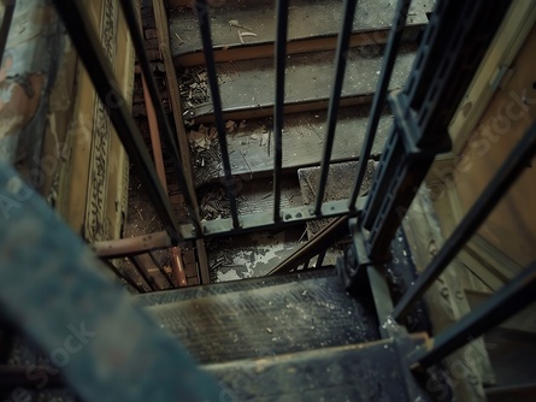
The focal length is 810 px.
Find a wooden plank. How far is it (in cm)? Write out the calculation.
Location: (298, 81)
Endpoints: (182, 93), (411, 64)
Size in the image = √((411 - 182)² + (93 - 64)²) = 231 px
Real size ≈ 88.0 cm
Depth = focal length × real size / size in the image = 810 × 88.0 / 231 = 308.6 cm
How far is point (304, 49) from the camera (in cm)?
311.3
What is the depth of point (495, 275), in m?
2.735
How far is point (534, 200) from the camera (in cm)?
251.5
